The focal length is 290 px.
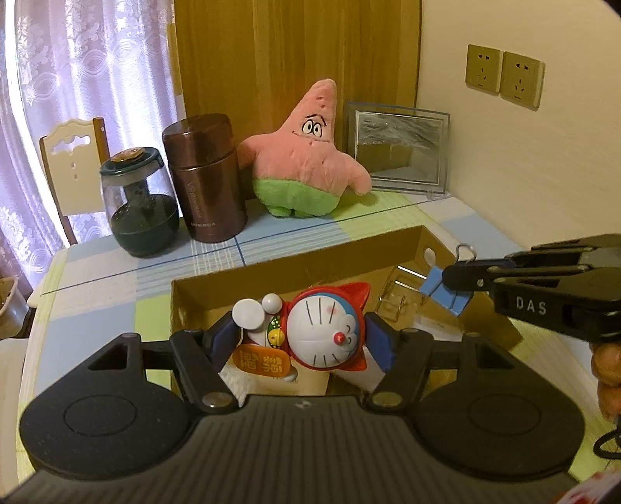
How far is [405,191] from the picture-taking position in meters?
0.56

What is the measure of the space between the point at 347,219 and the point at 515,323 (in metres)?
0.33

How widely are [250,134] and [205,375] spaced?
48.2cm

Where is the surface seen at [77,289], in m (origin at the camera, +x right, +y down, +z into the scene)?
(-0.369, 0.070, 0.366)

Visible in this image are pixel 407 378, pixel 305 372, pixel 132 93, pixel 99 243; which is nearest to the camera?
pixel 407 378

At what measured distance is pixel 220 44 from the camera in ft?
1.22

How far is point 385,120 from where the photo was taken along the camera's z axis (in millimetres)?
517

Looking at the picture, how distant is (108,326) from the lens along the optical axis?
31.9cm

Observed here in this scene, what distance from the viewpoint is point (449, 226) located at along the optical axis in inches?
18.81

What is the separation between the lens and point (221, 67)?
0.40 meters

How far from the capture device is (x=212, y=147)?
1.264 feet

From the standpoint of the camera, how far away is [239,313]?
0.441ft

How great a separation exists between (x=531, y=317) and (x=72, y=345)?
0.47 meters

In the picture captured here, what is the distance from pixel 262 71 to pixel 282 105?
0.246ft

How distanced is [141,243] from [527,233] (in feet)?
2.17

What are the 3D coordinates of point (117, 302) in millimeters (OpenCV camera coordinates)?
(-268, 80, 353)

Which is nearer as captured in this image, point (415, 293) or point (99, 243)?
point (415, 293)

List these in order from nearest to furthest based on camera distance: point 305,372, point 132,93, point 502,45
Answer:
point 305,372 < point 502,45 < point 132,93

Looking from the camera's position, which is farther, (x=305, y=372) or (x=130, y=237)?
(x=130, y=237)

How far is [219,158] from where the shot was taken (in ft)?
1.31

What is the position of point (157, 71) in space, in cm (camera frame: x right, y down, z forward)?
(-61.7, -74.8, 95.7)

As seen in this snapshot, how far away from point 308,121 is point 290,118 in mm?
32

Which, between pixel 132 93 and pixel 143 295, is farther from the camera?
pixel 132 93
